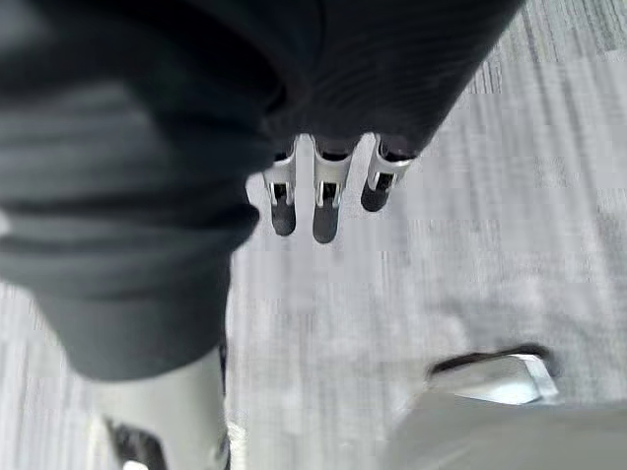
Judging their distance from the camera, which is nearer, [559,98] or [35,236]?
[35,236]

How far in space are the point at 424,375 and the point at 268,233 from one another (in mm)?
393

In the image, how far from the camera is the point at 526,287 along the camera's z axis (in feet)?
1.557

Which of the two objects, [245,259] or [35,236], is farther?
[245,259]

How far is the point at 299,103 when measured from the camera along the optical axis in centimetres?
5.7

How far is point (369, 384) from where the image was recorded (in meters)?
0.506

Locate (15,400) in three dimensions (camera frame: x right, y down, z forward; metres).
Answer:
(-0.833, 0.462, 0.761)

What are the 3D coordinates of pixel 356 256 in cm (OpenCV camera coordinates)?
(8.1, 4.2, 56.3)

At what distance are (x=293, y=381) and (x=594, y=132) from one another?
0.661 m

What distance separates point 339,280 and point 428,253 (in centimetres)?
16.6

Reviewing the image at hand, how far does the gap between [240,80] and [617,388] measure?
61.8cm

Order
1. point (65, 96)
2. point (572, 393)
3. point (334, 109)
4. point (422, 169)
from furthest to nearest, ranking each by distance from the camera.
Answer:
point (422, 169)
point (572, 393)
point (334, 109)
point (65, 96)

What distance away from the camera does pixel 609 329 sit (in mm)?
430

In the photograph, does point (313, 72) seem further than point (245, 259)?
No

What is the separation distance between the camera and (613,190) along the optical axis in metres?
0.465

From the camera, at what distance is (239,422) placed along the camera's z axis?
1.839 ft

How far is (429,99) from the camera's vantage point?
78mm

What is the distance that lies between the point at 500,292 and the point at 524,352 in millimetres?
94

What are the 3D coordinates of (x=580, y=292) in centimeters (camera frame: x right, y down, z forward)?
(40.3, 8.7, 45.3)

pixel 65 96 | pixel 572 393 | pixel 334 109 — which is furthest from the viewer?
pixel 572 393

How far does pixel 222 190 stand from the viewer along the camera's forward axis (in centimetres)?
5.0

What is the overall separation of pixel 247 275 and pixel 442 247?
0.383m

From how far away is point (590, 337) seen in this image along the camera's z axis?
43.5 centimetres
